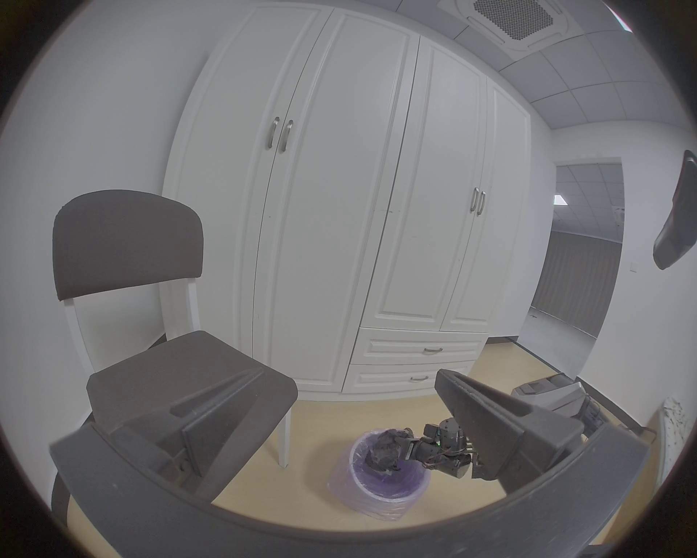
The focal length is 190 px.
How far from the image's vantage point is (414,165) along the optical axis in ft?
1.914

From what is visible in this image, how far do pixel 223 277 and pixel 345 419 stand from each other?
30.89 inches

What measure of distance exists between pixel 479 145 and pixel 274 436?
4.817ft

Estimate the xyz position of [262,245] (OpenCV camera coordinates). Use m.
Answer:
(-0.273, -0.112, 0.567)

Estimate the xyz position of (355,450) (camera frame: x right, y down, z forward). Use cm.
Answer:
(2.4, 47.5, 41.3)

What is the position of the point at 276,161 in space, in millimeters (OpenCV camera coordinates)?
(-220, -366, 504)

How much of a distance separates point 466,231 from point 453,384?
0.810 metres

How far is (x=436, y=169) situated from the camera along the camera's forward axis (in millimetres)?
600

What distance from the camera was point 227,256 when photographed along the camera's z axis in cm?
55.4

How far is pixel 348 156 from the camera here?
540 mm

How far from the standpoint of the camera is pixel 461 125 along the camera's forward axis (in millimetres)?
560

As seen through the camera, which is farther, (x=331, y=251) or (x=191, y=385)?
(x=331, y=251)

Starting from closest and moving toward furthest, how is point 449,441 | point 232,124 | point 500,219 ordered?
point 449,441
point 232,124
point 500,219

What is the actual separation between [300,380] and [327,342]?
0.767 feet

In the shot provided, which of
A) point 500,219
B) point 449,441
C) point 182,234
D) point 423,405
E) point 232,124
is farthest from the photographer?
point 423,405

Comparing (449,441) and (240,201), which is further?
(240,201)

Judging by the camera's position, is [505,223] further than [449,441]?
Yes

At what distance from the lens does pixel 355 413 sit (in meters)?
0.783

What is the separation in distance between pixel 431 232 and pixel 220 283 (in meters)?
0.784

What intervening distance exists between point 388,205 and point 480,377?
1.446 metres

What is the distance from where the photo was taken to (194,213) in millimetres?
396

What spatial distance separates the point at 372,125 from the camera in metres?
0.519

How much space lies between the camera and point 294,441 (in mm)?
581
